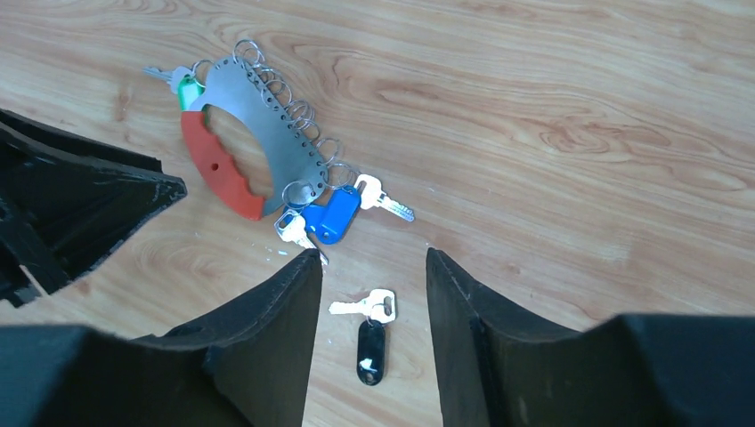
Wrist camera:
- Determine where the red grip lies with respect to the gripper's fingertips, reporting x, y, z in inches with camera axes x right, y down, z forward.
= (-4.6, -1.8, 6.5)
